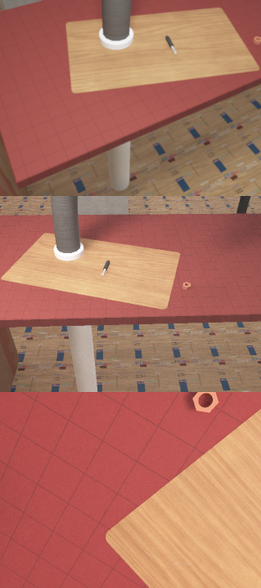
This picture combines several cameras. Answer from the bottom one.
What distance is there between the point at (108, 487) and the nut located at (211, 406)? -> 12.6 cm
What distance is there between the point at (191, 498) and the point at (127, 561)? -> 9.9 cm
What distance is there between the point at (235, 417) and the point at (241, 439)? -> 2.0 cm
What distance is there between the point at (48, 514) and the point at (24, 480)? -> 4.6 cm
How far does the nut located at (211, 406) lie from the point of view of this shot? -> 30.1 cm
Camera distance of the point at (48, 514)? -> 37.0 cm
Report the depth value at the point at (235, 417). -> 31.0 cm
